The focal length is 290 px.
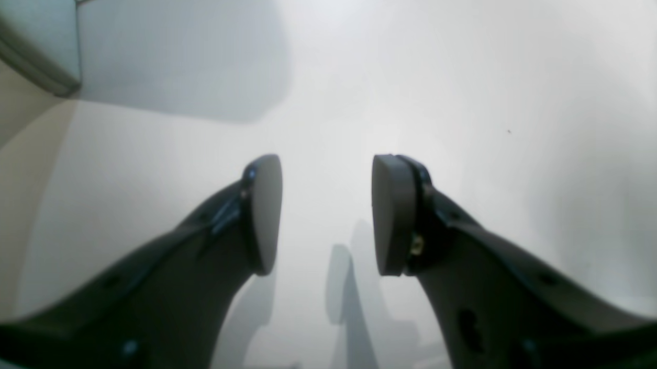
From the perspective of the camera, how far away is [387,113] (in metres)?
0.21

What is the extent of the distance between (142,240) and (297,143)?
5.25 inches

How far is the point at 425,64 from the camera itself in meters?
0.21

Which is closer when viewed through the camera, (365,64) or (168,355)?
(168,355)

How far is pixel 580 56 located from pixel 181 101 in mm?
301

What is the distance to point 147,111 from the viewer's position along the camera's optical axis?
0.769 ft

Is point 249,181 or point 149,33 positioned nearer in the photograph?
point 249,181

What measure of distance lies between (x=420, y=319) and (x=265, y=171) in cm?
13.7

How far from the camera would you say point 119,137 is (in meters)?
0.23

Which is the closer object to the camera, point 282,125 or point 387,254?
point 387,254

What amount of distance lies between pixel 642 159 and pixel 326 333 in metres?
0.23

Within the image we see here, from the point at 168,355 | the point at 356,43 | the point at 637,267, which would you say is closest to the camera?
the point at 168,355

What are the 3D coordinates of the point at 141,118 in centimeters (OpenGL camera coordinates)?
(-15.3, 5.4, -23.4)

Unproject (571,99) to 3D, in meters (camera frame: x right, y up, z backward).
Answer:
(0.167, 0.059, -0.190)

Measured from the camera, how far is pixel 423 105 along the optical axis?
0.669 ft

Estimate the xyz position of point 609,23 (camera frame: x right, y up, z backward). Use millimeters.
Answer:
(204, 117, -199)

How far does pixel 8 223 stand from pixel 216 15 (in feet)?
0.79

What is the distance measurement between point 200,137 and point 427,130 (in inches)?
6.71

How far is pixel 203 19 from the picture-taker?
0.25 metres

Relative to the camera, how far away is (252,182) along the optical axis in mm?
90

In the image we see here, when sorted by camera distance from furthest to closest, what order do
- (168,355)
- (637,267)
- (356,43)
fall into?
1. (356,43)
2. (637,267)
3. (168,355)

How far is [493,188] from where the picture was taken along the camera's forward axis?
0.18m

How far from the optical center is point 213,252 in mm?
77
